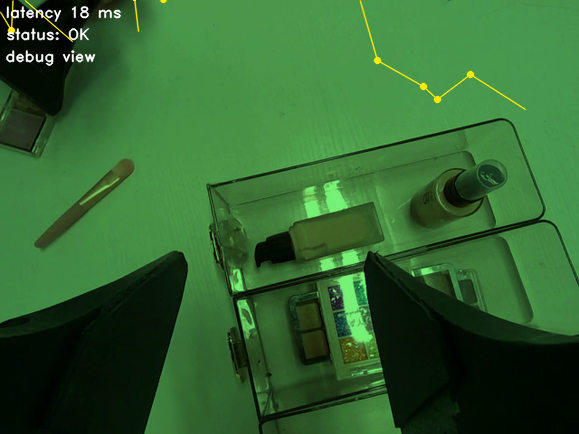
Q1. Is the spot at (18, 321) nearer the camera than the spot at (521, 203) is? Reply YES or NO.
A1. YES

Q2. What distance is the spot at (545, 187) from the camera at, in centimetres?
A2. 30.7

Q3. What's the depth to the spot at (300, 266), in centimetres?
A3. 29.7

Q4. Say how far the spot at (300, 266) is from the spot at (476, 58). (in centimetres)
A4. 25.7

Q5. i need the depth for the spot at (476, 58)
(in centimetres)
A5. 33.2

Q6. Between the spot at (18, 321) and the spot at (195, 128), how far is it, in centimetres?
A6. 27.2

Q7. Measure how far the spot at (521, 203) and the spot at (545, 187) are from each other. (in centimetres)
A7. 5.2

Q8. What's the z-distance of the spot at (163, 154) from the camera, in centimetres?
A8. 32.2

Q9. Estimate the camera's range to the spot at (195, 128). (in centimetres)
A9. 32.6

